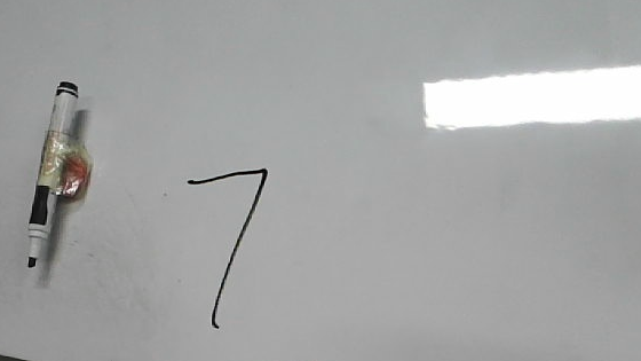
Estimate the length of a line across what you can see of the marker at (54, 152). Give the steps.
Real span ≈ 14.0 cm
Endpoints: (32, 267), (68, 81)
Apparent span = √((68 - 32)² + (267 - 81)²) = 189 px
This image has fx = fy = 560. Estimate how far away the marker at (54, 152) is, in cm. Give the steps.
Distance = focal length × real span / apparent span = 560 × 14.0 / 189 = 41.5 cm
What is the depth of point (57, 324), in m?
0.402
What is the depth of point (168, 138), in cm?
40.8
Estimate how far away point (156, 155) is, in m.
0.408
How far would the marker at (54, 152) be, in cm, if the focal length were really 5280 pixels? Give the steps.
Distance = focal length × real span / apparent span = 5280 × 14.0 / 189 = 391.1 cm
